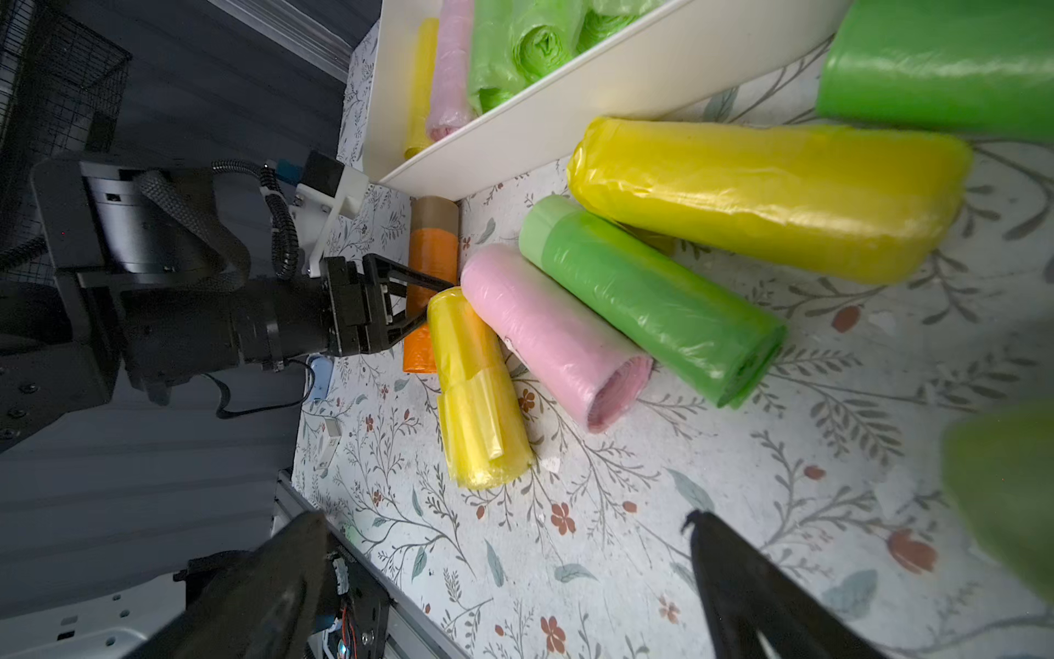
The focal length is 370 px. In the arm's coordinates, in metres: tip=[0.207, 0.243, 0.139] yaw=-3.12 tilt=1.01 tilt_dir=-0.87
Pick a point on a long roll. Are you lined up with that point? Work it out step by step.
Long roll: pixel (832, 200)
Where the gripper would land if lowered straight down: (698, 485)
Offset right in the picture ≈ 0.072 m
Offset up in the picture ≈ 0.096 m
Picture right, in the arm's axes = (cos(yaw), sin(yaw)) = (cos(-3.12), sin(-3.12)) = (-1.000, -0.022)
Picture up, in the arm's axes = (-sin(yaw), cos(yaw)) = (0.022, -1.000)
Move = offset right · picture right + offset up · picture up = 0.072 · (-1.000, -0.022) + 0.096 · (0.022, -1.000) = (-0.070, -0.098) m
New position = tip + move = (0.207, 0.243) + (-0.070, -0.098) = (0.137, 0.145) m
Length of the move = √((-0.070)² + (-0.098)²) = 0.120 m
Lined up (within 0.02 m)? 0.120 ≥ 0.02, so no
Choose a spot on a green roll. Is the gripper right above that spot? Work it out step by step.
Green roll: pixel (715, 339)
Where the gripper would land if lowered straight down: (698, 485)
Offset right in the picture ≈ 0.029 m
Offset up in the picture ≈ 0.057 m
Picture right, in the arm's axes = (cos(yaw), sin(yaw)) = (cos(-3.12), sin(-3.12)) = (-1.000, -0.022)
Picture up, in the arm's axes = (-sin(yaw), cos(yaw)) = (0.022, -1.000)
Move = offset right · picture right + offset up · picture up = 0.029 · (-1.000, -0.022) + 0.057 · (0.022, -1.000) = (-0.028, -0.058) m
New position = tip + move = (0.207, 0.243) + (-0.028, -0.058) = (0.179, 0.185) m
Length of the move = √((-0.028)² + (-0.058)²) = 0.064 m
Lined up (within 0.02 m)? 0.064 ≥ 0.02, so no
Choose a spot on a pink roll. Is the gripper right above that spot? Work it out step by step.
Pink roll: pixel (590, 367)
Where the gripper would land if lowered straight down: (698, 485)
Offset right in the picture ≈ -0.026 m
Offset up in the picture ≈ 0.053 m
Picture right, in the arm's axes = (cos(yaw), sin(yaw)) = (cos(-3.12), sin(-3.12)) = (-1.000, -0.022)
Picture up, in the arm's axes = (-sin(yaw), cos(yaw)) = (0.022, -1.000)
Move = offset right · picture right + offset up · picture up = -0.026 · (-1.000, -0.022) + 0.053 · (0.022, -1.000) = (0.027, -0.052) m
New position = tip + move = (0.207, 0.243) + (0.027, -0.052) = (0.234, 0.191) m
Length of the move = √(0.027² + (-0.052)²) = 0.059 m
Lined up (within 0.02 m)? 0.059 ≥ 0.02, so no
